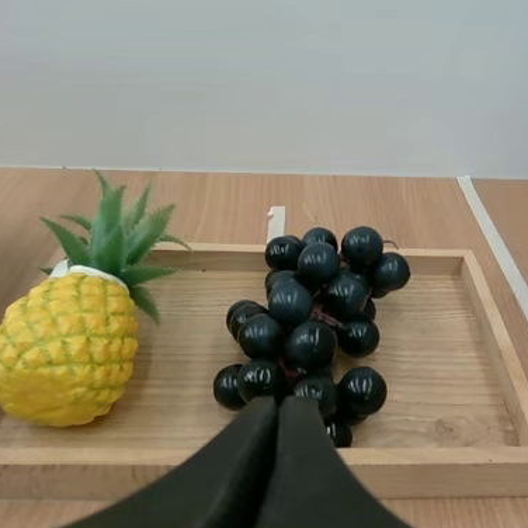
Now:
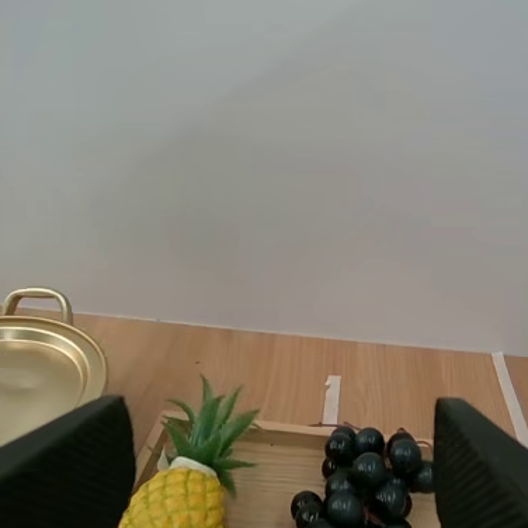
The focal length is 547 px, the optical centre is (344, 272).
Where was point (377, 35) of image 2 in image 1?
out of view
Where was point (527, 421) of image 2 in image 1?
[502, 237]
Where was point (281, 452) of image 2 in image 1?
[216, 277]
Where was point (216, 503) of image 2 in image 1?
[123, 309]
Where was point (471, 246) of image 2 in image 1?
[427, 39]
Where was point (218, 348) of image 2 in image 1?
[138, 190]
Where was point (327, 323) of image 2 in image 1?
[267, 154]
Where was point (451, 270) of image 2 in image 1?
[406, 73]
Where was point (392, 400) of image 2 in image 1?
[347, 225]
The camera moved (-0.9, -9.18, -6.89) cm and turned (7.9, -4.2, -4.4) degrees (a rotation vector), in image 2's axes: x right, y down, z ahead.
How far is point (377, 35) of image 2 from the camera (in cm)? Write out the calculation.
Same point in image 1: out of view, so can't triangulate
Estimated depth ~ 42.0 cm
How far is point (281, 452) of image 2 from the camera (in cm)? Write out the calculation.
Same point in image 1: (216, 277)
Lens distortion: small
Corrected for the turn = (216, 277) rotated by (-7.9, 4.2, 4.4) degrees = (254, 344)
Parallax in y = 344 - 452 = -108 px
Pixels from centre = 344 - 272 = 72 px
Depth = (focal length * move down - pixels from centre * move ahead) / parallax = (547 * (-9.18) - 72 * (-6.89)) / (-108) = (-5021.46 - (-496.08)) / (-108) = -4525.38 / (-108) = 41.9 cm
